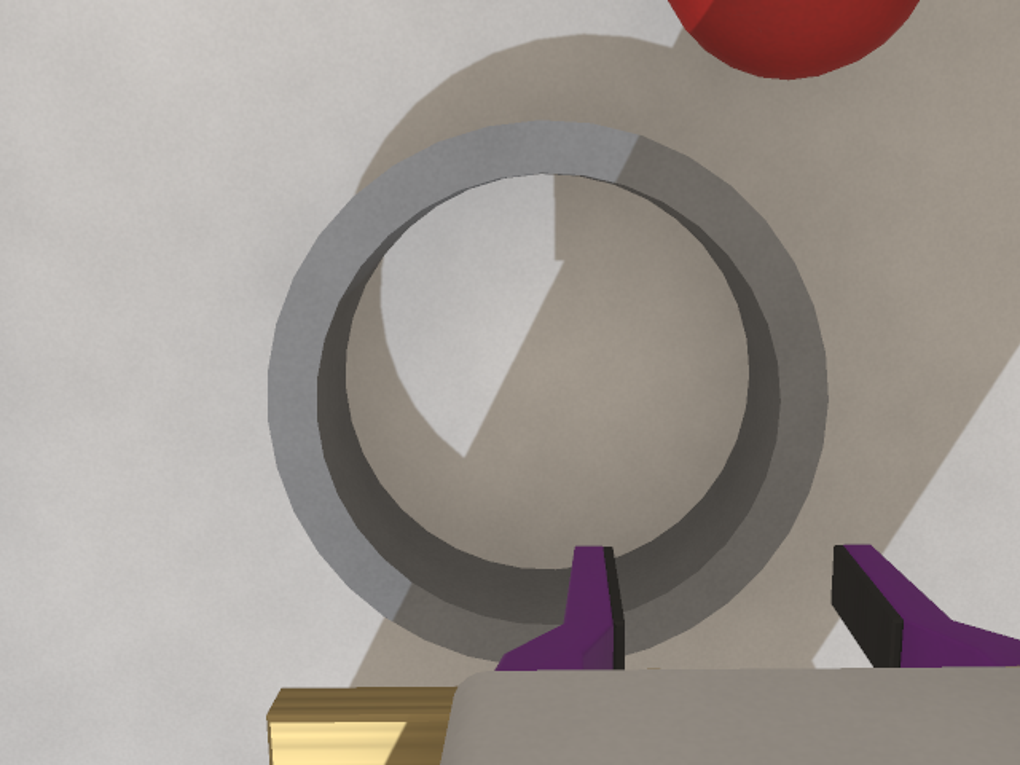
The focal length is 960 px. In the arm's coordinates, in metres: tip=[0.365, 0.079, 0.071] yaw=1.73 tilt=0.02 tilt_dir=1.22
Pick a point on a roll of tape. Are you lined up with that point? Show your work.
Roll of tape: at (506, 595)
Spot straight below the gripper: (687, 500)
Gap right in the image: about -0.034 m
Gap up in the image: about -0.013 m
Image right, in the arm's axes = (cos(yaw), sin(yaw)) = (cos(1.73), sin(1.73)) = (-0.159, 0.987)
Image up, in the arm's axes = (-sin(yaw), cos(yaw)) = (-0.987, -0.159)
Move = gap right * image right + gap up * image up = -0.034 * (-0.159, 0.987) + (-0.013) * (-0.987, -0.159) = (0.018, -0.031) m
Target = tip + move = (0.365, 0.079) + (0.018, -0.031) = (0.383, 0.048) m
Length of the move = sqrt(0.018^2 + (-0.031)^2) = 0.036 m
Lined up (within 0.02 m)? 0.036 >= 0.02, so no
